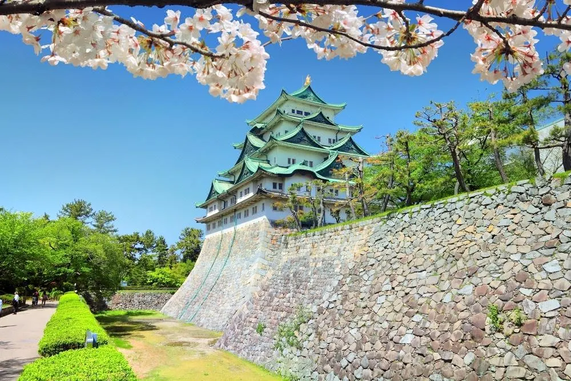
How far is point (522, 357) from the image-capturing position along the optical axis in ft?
21.7

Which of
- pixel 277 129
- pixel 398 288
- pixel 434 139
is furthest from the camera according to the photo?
pixel 277 129

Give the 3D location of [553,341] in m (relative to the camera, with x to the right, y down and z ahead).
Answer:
(4.94, 2.79, 6.38)

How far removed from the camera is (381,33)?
2.46 meters

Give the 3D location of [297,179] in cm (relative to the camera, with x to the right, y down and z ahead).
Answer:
(83, -77, 2461)

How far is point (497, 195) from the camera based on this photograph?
8906mm

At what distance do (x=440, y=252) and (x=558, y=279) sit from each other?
112 inches

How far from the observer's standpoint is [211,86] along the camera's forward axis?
2.56m

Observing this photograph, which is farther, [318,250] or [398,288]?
[318,250]

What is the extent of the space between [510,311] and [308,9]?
25.2 feet

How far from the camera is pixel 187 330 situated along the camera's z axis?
20.9 m

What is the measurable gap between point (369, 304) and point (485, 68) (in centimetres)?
917

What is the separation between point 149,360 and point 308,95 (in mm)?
24755

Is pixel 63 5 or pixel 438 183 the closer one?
pixel 63 5

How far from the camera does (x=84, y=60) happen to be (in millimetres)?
2156

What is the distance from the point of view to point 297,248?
1680 cm

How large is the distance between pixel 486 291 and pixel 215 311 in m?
17.2

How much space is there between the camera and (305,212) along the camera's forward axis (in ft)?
77.8

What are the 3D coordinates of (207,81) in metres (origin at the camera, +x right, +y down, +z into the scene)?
(-0.57, -0.80, 2.54)

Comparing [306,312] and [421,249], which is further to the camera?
[306,312]

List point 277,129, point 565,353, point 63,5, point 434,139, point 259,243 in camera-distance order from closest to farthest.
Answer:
point 63,5, point 565,353, point 434,139, point 259,243, point 277,129

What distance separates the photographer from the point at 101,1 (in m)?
1.80

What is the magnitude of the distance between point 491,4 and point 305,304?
12472 millimetres
